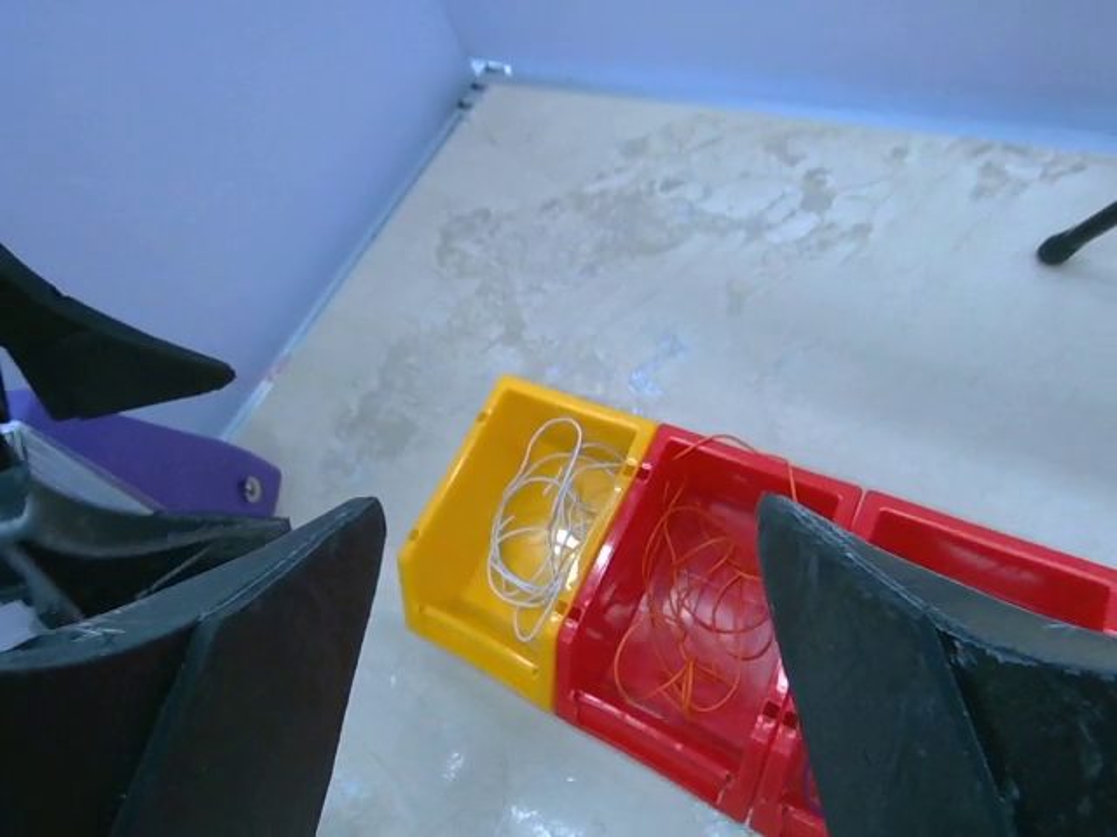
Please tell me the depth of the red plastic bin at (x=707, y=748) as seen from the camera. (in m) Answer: about 0.375 m
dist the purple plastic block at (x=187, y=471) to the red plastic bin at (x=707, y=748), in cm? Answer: about 41.6 cm
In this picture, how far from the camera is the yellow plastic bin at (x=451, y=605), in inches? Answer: about 18.5 in
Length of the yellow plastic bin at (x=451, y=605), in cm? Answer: about 18.0 cm
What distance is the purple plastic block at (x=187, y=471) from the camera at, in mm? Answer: about 514 mm
